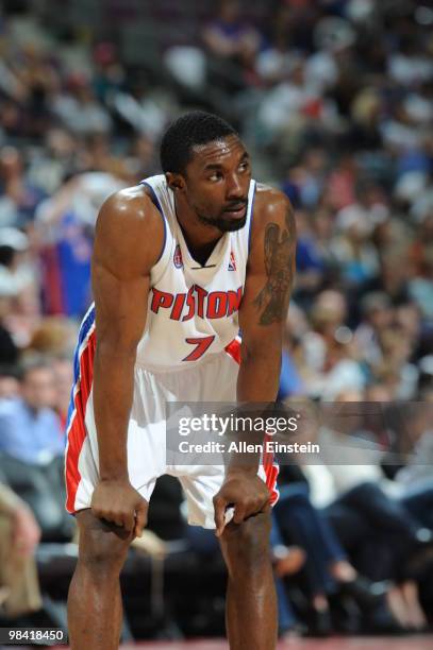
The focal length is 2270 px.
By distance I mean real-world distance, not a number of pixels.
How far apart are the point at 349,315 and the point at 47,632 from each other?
1130cm

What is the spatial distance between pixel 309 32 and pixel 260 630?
66.7ft

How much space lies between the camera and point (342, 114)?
81.9ft

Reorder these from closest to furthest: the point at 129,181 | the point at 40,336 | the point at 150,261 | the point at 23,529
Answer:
the point at 150,261
the point at 23,529
the point at 40,336
the point at 129,181

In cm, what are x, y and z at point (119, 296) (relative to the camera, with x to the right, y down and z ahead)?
(-28, -8, 661)

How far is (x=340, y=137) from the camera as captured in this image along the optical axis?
2406 cm

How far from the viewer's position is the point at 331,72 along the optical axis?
995 inches

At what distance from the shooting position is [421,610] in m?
12.7

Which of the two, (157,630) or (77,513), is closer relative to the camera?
(77,513)

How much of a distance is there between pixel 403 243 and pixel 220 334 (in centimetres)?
1274

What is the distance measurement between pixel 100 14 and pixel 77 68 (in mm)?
3308

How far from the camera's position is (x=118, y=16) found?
26578 millimetres

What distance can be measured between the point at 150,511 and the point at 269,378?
5.12 m

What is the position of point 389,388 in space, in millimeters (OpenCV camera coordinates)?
(1114, 406, 14594)

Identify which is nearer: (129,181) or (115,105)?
(129,181)

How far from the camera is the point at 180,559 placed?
1184 cm

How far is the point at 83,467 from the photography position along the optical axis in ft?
23.2

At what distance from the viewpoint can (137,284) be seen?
6656 mm

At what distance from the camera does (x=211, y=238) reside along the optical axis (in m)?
6.95

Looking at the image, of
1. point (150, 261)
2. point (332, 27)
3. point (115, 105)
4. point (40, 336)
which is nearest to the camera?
point (150, 261)

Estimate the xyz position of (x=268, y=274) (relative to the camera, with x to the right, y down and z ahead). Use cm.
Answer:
(16, -16, 698)

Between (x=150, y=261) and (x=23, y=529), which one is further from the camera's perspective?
(x=23, y=529)

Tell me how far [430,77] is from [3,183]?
29.7ft
